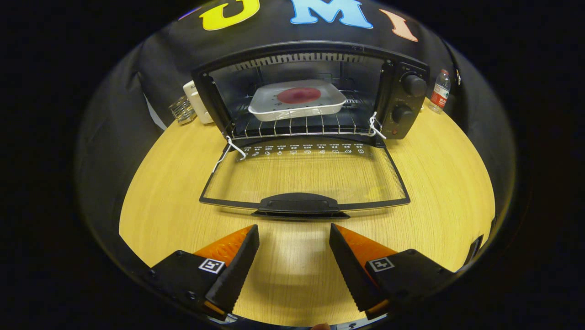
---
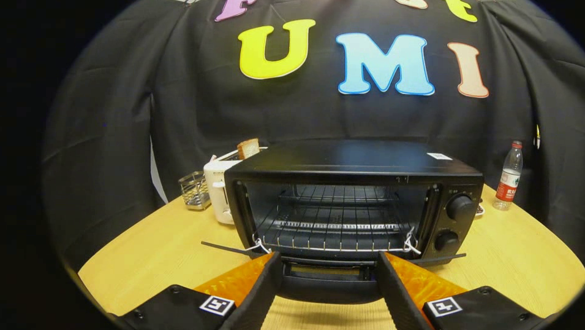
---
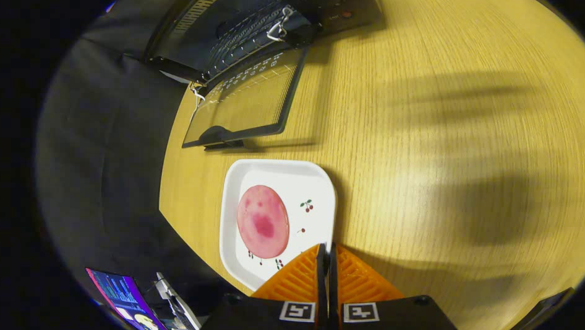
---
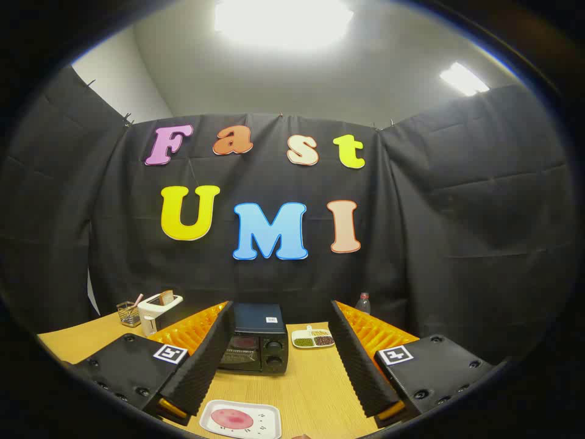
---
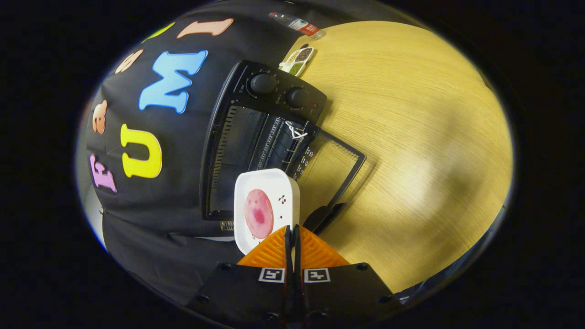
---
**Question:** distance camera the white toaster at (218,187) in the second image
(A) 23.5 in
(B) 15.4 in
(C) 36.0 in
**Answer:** (B)

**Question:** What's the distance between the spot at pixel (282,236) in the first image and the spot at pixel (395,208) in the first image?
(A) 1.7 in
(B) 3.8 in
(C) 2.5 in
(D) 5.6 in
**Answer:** (D)

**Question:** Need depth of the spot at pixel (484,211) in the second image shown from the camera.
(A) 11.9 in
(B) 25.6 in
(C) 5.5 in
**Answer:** (A)

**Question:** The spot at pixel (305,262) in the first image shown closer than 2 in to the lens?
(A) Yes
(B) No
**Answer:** (B)

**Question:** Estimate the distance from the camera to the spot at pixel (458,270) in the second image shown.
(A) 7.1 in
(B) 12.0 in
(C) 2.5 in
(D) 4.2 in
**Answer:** (A)

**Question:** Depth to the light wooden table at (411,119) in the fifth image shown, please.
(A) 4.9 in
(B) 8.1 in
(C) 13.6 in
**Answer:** (A)

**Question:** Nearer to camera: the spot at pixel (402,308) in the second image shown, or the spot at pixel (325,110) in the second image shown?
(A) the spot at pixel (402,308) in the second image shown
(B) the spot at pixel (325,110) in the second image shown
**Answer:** (A)

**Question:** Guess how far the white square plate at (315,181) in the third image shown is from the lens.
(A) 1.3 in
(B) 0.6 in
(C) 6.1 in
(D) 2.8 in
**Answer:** (C)

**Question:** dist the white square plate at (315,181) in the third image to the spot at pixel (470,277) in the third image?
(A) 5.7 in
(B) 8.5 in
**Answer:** (A)

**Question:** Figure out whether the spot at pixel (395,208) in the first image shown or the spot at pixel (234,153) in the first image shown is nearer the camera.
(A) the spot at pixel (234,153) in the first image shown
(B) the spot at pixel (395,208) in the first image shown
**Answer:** (B)

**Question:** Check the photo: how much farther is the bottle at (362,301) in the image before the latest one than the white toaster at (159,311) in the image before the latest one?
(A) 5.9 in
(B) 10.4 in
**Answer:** (A)

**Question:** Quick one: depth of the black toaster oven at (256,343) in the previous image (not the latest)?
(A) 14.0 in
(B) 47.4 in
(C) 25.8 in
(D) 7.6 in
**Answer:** (A)

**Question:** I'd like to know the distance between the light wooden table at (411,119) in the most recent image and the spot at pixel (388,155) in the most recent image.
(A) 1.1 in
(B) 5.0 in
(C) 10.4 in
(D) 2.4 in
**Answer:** (D)

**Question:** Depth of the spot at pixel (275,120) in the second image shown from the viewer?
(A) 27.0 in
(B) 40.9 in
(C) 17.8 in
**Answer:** (A)

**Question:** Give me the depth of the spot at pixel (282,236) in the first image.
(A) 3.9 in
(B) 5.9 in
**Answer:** (B)

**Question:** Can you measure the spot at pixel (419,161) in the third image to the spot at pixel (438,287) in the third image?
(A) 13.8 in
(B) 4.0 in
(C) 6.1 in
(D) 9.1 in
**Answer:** (B)

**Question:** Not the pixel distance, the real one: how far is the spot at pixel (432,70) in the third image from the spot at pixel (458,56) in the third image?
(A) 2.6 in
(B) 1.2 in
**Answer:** (B)

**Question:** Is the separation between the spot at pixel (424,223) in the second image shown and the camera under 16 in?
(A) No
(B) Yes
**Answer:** (B)

